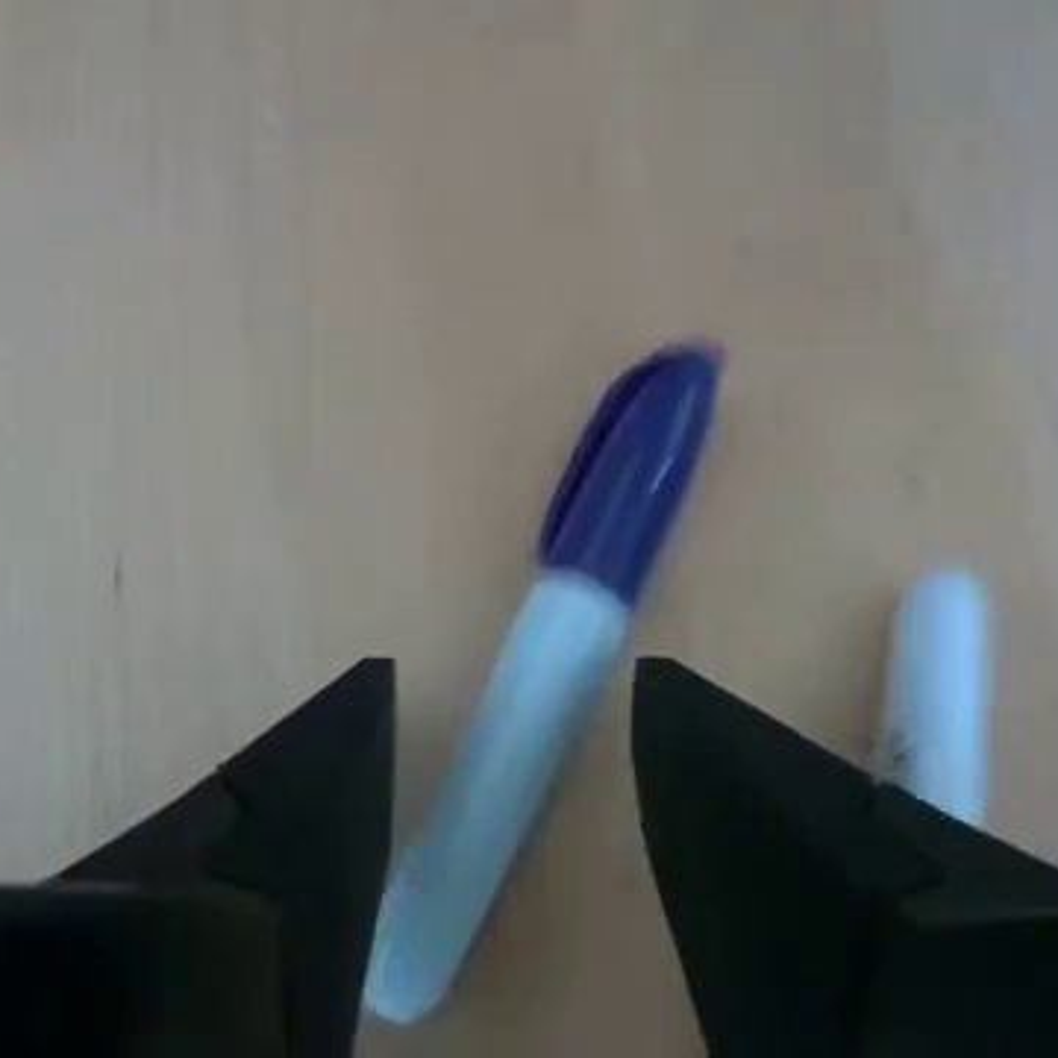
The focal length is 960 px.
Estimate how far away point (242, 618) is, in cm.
12.6
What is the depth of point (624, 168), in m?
0.153
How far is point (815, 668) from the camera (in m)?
0.122
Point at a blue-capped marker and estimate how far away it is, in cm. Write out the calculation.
Pixel: (615, 504)
Edge pixels: (497, 659), (594, 700)
Span in the image = sqrt((594 - 497)**2 + (700 - 659)**2) = 105 px
True span ~ 1.3 cm
Depth = focal length * true span / span in the image = 960 * 1.3 / 105 = 11.9 cm
